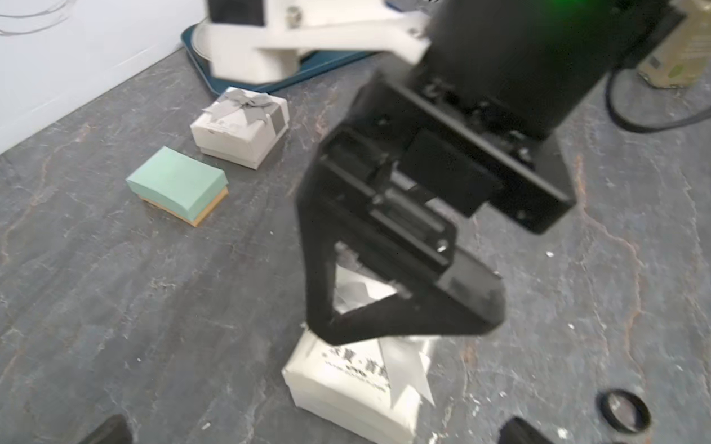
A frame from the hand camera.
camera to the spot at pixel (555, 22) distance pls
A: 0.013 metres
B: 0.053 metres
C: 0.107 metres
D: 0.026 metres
C
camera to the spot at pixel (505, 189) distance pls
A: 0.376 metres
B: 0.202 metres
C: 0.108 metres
C
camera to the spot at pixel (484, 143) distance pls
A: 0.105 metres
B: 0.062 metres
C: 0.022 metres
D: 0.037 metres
A
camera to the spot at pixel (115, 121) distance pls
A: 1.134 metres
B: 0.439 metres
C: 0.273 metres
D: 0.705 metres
B
